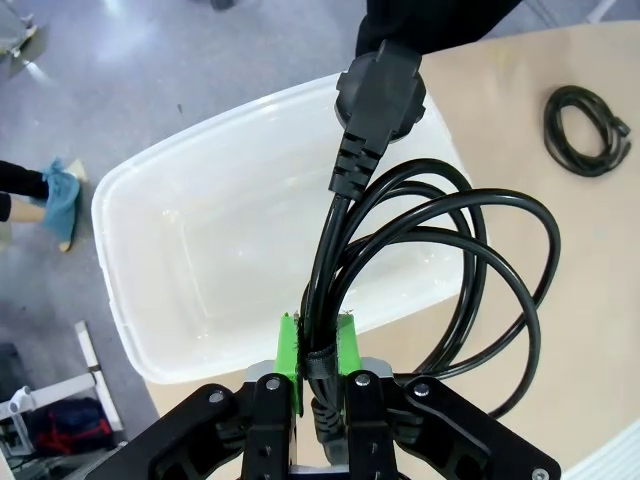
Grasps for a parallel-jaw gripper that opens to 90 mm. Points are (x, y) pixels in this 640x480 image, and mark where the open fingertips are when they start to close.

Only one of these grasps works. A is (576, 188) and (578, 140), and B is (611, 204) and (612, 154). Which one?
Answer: A

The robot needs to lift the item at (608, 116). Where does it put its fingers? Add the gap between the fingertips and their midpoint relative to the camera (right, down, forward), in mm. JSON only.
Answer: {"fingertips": [[550, 85], [569, 113]], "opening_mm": 46, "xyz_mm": [327, -199, 384]}

